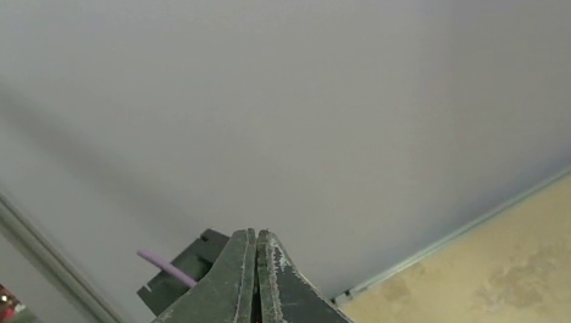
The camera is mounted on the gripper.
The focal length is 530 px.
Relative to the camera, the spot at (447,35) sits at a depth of 82 cm.
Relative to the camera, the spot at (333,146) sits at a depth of 86 cm.
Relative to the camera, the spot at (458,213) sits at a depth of 96 cm.
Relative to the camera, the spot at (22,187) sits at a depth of 77 cm.
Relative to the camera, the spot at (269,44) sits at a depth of 76 cm.
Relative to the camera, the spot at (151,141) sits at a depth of 78 cm.
